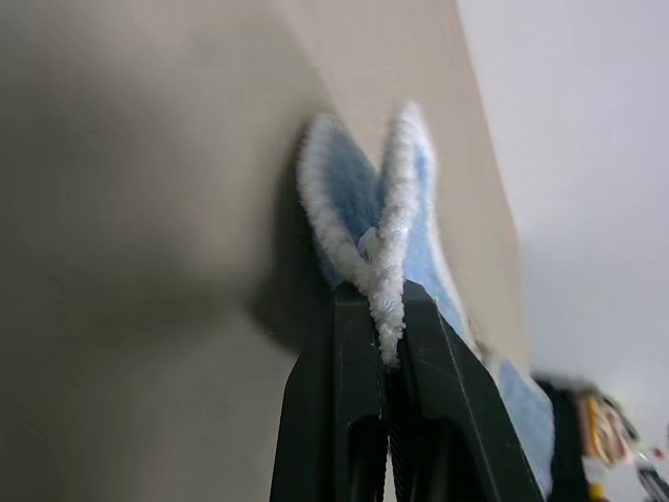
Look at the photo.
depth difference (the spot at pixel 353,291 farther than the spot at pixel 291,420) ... 2 cm
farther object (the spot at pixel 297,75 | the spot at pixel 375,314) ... The spot at pixel 297,75
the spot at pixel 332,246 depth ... 10 cm
